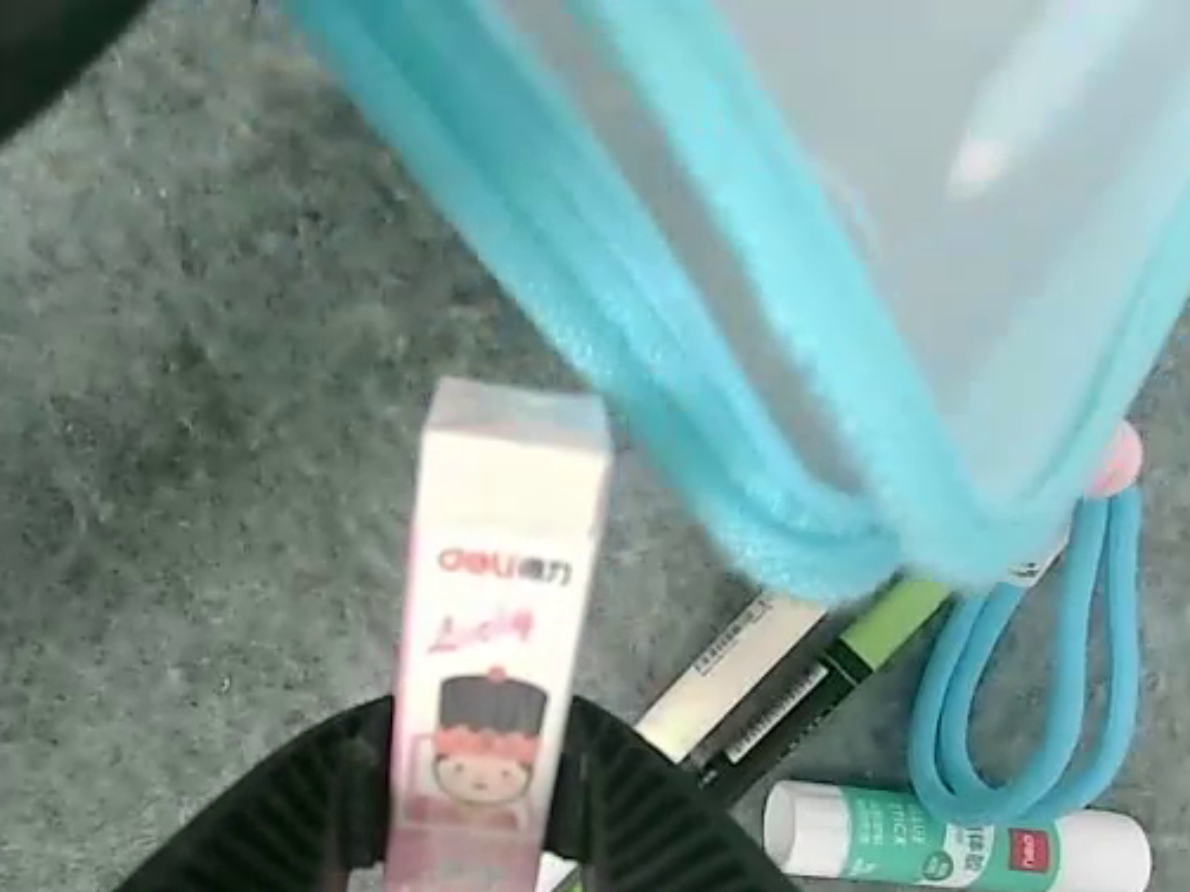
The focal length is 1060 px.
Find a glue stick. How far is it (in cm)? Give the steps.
Location: (954, 843)
Edges: (765, 826), (1151, 861)
Apparent size = sqrt((1151 - 765)^2 + (861 - 826)^2) = 388 px
Real size ≈ 8.5 cm
Depth = focal length * real size / apparent size = 1060 * 8.5 / 388 = 23.2 cm
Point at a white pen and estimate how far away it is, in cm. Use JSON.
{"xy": [729, 673], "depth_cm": 22.2}
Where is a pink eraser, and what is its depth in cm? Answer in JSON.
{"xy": [495, 632], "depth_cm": 11.5}
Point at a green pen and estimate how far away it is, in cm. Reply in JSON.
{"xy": [869, 632], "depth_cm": 22.6}
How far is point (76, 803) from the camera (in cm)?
22.5
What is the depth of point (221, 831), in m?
0.10
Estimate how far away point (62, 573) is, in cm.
21.3
